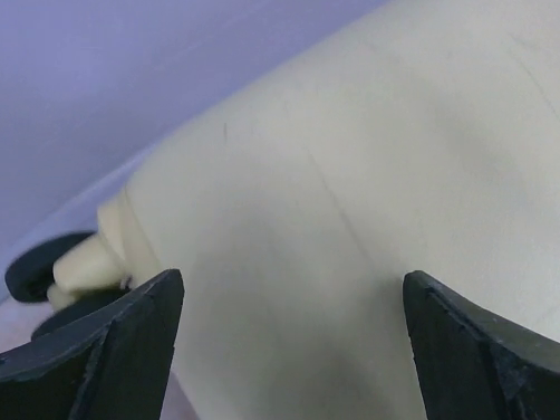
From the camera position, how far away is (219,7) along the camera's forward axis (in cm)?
34.5

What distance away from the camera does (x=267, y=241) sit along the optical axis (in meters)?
0.171

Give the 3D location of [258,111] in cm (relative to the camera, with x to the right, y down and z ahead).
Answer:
(-0.9, -4.2, 18.8)

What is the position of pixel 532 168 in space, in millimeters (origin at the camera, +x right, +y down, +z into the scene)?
(97, -16, 163)

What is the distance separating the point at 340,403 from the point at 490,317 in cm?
7.9

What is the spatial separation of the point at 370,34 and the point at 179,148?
0.320ft

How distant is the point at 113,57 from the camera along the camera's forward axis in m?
0.325

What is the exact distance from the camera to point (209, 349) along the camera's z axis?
170 millimetres

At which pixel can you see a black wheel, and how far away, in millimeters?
[45,268], 227 millimeters

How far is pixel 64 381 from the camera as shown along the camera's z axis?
74 millimetres

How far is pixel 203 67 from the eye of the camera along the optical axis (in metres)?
0.388

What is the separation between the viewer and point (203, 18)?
34.6 cm

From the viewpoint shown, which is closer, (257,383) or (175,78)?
(257,383)

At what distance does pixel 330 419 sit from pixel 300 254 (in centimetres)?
6.2

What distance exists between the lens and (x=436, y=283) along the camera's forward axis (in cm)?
12.7

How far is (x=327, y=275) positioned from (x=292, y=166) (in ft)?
0.150

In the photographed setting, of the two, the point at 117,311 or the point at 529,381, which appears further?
the point at 117,311

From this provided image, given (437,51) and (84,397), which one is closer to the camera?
(84,397)
